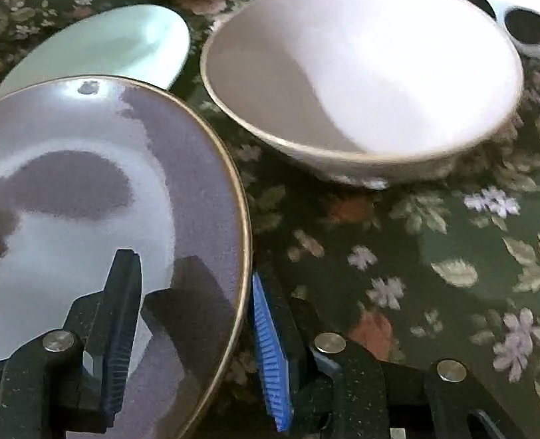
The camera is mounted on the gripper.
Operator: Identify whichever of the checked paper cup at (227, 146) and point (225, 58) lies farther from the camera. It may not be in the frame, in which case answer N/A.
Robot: N/A
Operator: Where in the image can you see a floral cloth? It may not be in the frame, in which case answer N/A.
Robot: (530, 257)
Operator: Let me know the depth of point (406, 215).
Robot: Approximately 18.3 cm
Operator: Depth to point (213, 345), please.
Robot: Approximately 10.6 cm
